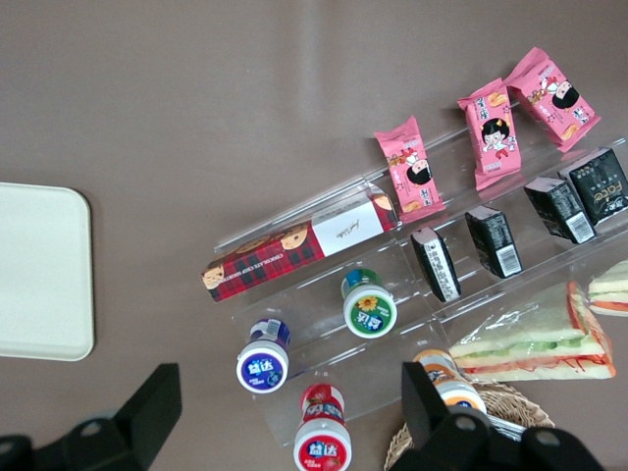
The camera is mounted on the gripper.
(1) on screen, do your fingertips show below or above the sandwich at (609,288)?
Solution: below
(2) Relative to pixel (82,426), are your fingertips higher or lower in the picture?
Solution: higher
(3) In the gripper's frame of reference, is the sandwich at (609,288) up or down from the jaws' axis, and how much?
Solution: 3.0 cm down
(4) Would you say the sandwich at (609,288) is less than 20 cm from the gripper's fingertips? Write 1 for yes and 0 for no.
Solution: 0
